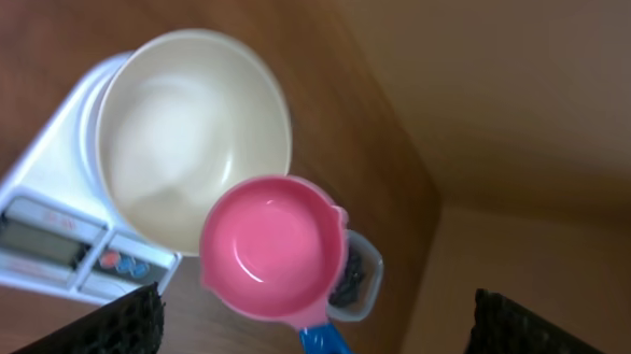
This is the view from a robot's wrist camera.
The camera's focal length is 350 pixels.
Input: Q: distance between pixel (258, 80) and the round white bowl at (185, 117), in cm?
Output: Around 7.4 cm, point to point.
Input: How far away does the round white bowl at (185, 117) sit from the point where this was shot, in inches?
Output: The round white bowl at (185, 117) sits about 12.4 in away.
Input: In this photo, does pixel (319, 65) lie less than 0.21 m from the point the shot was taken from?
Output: No
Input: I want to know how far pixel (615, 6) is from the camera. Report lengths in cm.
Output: The camera is 38.2 cm from pixel (615, 6).
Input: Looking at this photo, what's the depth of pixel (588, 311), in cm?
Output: Roughly 69.3 cm.
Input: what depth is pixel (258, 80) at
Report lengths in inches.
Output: 12.1 in or so.
